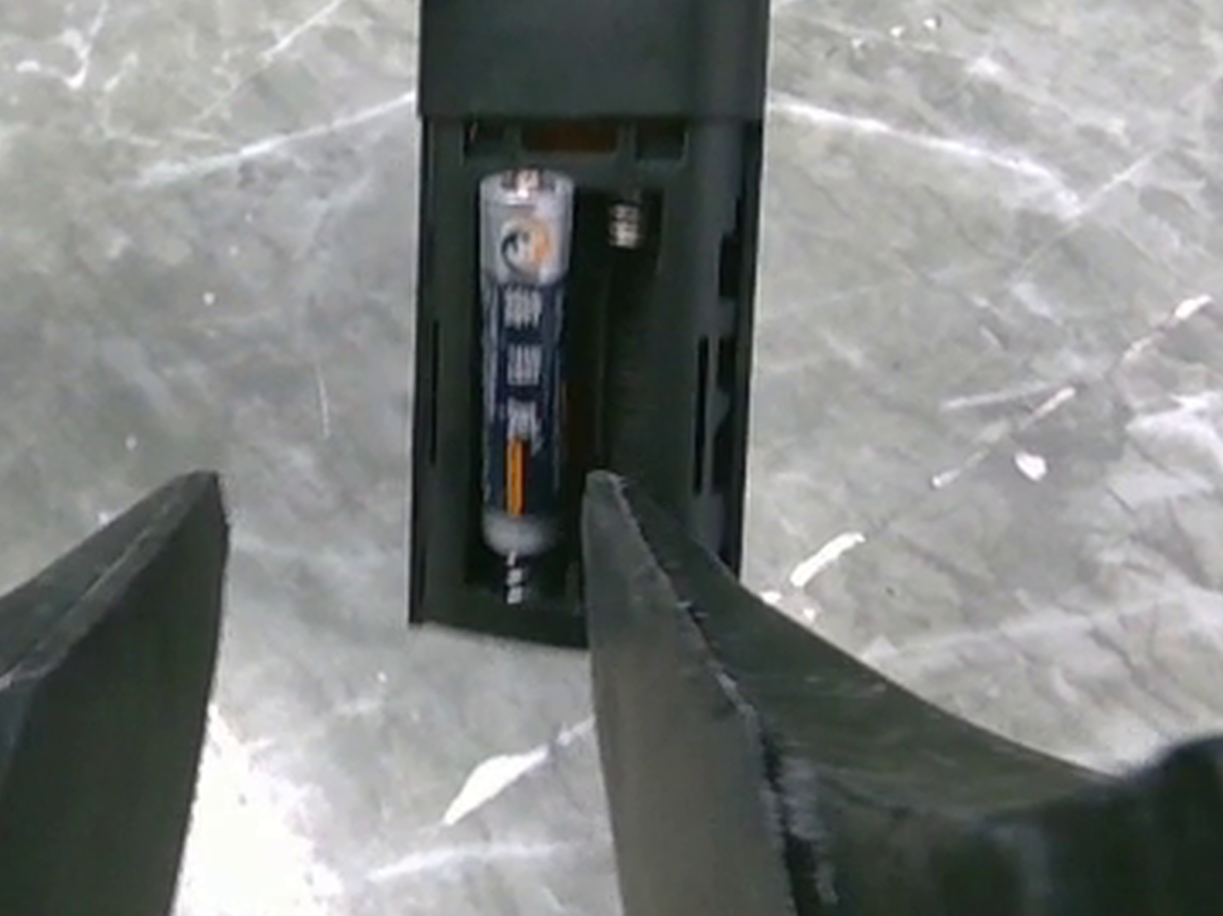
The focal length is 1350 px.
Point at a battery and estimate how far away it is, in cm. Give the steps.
Location: (526, 206)
Endpoints: (528, 168), (528, 597)
Apparent size = 597 - 168 = 429 px
True size ≈ 4.9 cm
Distance = focal length · true size / apparent size = 1350 · 4.9 / 429 = 15.4 cm
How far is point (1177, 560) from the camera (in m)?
0.288
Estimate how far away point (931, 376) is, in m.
0.317
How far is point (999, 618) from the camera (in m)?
0.289
